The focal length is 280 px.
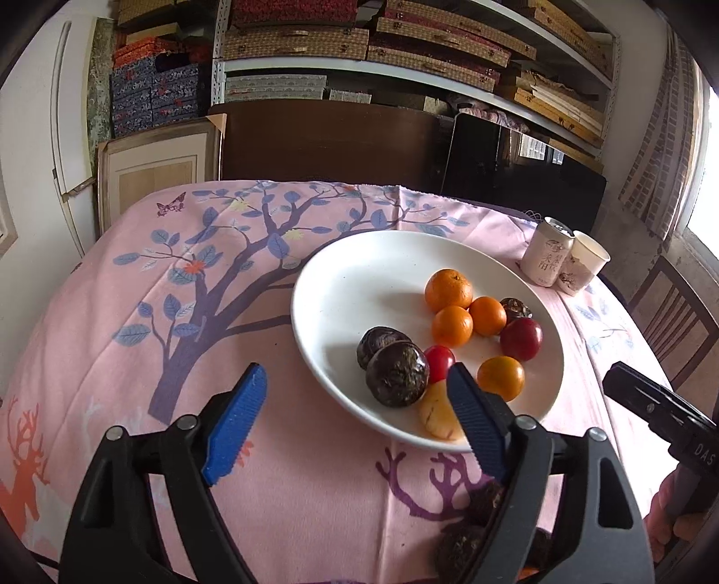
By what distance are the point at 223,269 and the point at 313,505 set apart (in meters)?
0.244

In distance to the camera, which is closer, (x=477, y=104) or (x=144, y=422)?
(x=144, y=422)

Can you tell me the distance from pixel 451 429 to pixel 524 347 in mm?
106

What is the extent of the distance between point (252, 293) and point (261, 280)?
0.064 feet

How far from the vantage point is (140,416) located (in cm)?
14.3

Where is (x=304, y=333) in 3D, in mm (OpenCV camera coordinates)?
(-36, 26, 190)

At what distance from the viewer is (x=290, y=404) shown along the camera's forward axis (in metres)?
0.179

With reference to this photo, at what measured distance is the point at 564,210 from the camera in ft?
3.359

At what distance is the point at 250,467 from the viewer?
0.141 m

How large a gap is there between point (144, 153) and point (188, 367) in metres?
1.101

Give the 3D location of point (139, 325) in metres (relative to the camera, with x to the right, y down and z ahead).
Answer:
(-0.202, 0.028, 0.199)

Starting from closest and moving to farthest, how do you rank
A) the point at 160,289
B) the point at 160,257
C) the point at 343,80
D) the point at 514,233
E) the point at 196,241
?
the point at 160,289 < the point at 160,257 < the point at 196,241 < the point at 514,233 < the point at 343,80

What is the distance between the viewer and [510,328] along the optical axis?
0.213 metres

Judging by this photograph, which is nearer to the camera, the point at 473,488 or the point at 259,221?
the point at 473,488

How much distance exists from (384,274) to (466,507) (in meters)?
0.233

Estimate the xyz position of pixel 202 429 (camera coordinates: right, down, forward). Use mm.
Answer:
(-45, 39, 65)

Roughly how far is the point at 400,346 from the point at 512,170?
3.633ft

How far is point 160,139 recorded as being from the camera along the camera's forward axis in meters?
0.745

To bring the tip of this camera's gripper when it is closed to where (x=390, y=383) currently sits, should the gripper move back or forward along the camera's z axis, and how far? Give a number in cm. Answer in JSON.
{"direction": "forward", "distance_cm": 3.3}

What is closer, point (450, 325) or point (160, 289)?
point (450, 325)

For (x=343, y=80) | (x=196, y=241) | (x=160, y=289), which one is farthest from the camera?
(x=343, y=80)

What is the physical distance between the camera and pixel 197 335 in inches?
8.22

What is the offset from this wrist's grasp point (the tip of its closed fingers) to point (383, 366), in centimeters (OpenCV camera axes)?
(1.7, 0.9, 3.6)

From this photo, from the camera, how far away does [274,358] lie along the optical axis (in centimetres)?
20.4

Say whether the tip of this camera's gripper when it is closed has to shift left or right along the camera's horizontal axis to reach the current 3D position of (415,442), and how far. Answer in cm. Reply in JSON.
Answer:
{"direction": "right", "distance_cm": 3.3}

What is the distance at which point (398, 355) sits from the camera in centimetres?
16.8

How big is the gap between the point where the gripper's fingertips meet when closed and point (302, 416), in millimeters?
74
